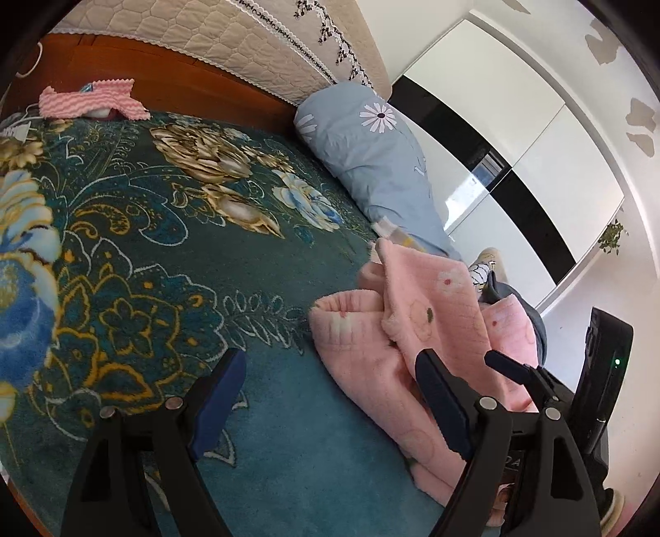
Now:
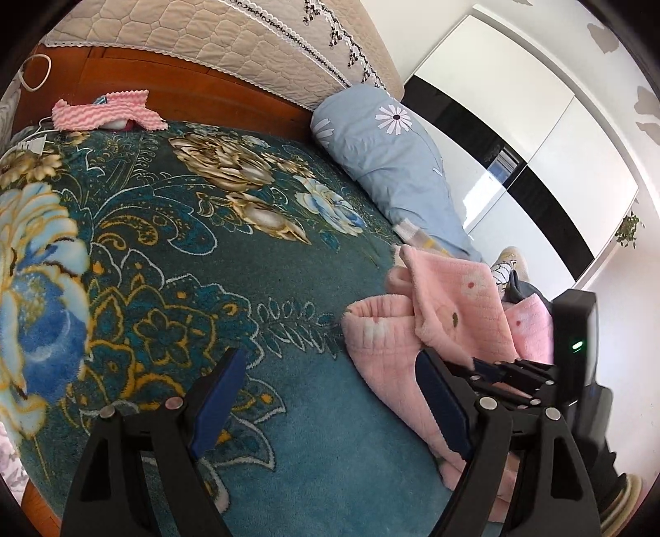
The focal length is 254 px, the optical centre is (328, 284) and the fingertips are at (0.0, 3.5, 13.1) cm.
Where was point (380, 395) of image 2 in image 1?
[348, 393]
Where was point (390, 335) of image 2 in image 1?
[357, 330]
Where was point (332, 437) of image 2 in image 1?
[296, 434]
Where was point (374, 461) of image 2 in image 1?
[340, 460]
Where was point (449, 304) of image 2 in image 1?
[423, 300]
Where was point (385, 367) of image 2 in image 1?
[353, 364]
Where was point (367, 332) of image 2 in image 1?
[333, 327]
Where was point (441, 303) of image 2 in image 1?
[415, 299]
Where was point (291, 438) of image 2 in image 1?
[253, 434]
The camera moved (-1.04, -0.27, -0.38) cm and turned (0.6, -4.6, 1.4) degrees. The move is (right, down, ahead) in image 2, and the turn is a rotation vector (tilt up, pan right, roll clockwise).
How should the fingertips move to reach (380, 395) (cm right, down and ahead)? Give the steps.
Match in image 1: (348, 393)
Lens distortion: small
Without the rotation = (348, 393) rotated by (-0.6, 4.6, -1.4) degrees = (372, 397)
Disparity in x = 372 - 380 = -8 px, too small to triangulate
Depth: about 20.0 cm
Right of the camera: about 4.5 cm
Down from the camera: about 9.6 cm
Offset = (right, down, depth) - fingertips = (4.5, 9.6, 20.0) - (0.0, 3.5, 13.1) = (4.5, 6.1, 6.9) cm
Between the fingers? no
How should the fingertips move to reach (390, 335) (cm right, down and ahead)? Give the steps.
Match in image 1: (357, 330)
Lens distortion: too large to triangulate
Depth: about 20.4 cm
Right of the camera: about 5.1 cm
Down from the camera: about 4.2 cm
Offset = (right, down, depth) - fingertips = (5.1, 4.2, 20.4) - (0.0, 3.5, 13.1) = (5.1, 0.7, 7.3) cm
Between the fingers? no
